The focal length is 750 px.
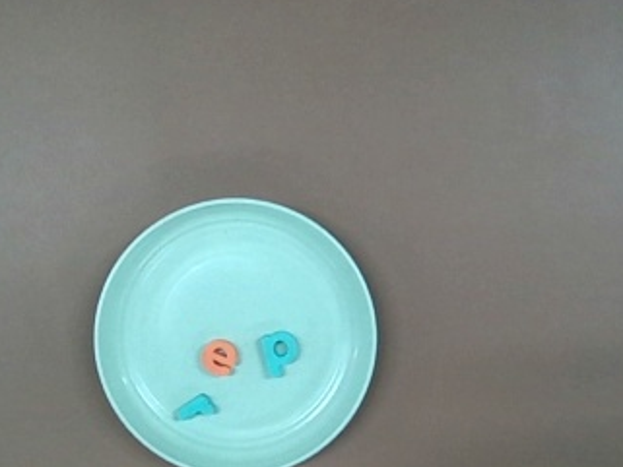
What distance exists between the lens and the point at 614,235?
0.560 meters

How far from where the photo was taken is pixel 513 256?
55.7 cm

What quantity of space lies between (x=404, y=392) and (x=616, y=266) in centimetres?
18.4

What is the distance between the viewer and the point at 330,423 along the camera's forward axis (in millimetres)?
535

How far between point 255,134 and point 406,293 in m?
0.161

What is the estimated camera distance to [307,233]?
53.6 centimetres

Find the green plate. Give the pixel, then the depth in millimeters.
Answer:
(325, 285), 545 millimeters

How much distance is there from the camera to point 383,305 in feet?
1.819

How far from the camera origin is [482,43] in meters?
0.557

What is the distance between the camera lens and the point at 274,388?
546 millimetres

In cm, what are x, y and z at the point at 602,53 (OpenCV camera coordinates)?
(21.4, -13.2, 56.0)

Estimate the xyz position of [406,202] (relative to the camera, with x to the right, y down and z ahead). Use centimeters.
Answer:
(7.0, -2.2, 55.5)

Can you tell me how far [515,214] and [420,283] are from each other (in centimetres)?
8.7

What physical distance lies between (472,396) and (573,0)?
30.0 cm

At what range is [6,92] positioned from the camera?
54.8 centimetres
